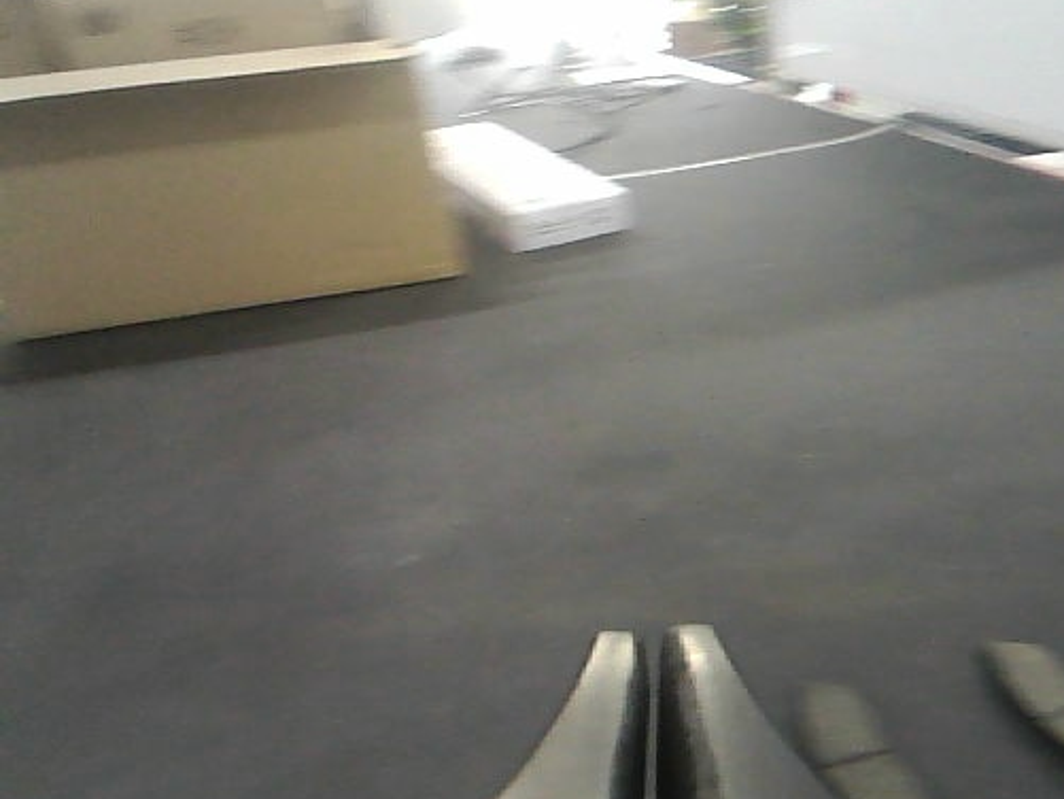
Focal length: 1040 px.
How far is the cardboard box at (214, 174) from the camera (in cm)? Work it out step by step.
True span: about 24.5 cm
Endpoints: (198, 60), (233, 306)
Span in the image = sqrt((233 - 198)^2 + (306 - 60)^2) = 248 px
Depth = focal length * true span / span in the image = 1040 * 24.5 / 248 = 102.7 cm
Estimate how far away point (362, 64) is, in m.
0.990
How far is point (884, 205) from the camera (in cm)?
127.7
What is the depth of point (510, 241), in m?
1.235
